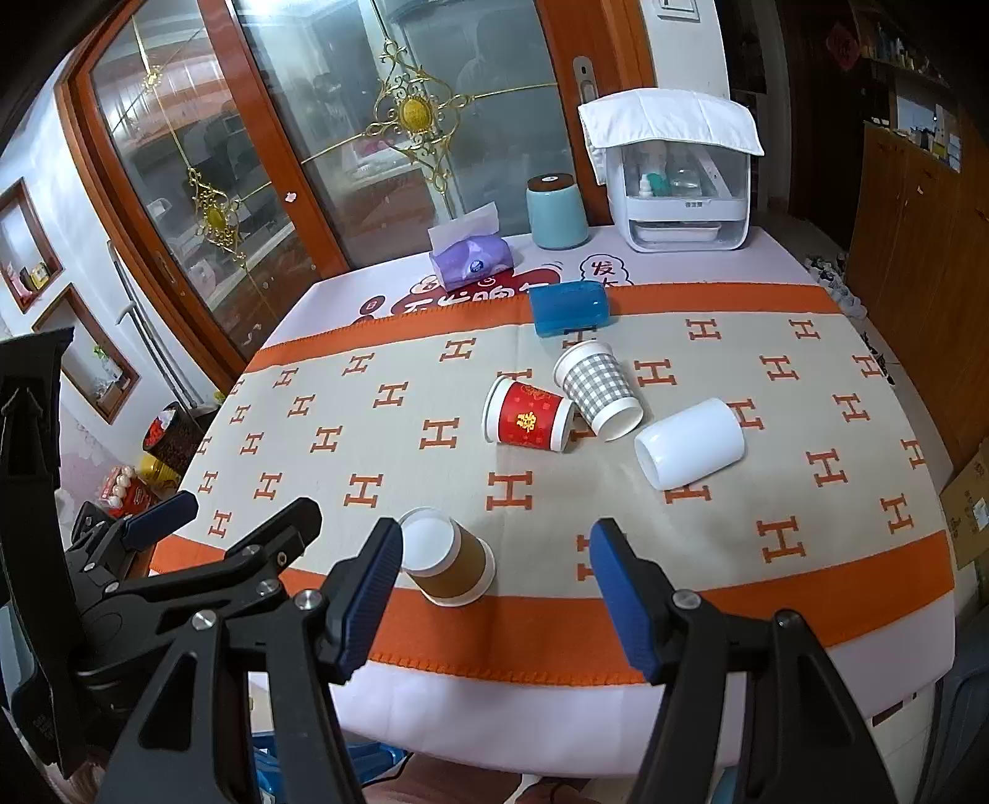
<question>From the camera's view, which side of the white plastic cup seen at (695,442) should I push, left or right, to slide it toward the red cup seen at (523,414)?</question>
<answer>right</answer>
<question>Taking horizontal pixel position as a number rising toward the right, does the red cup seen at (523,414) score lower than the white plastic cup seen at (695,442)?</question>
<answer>yes</answer>
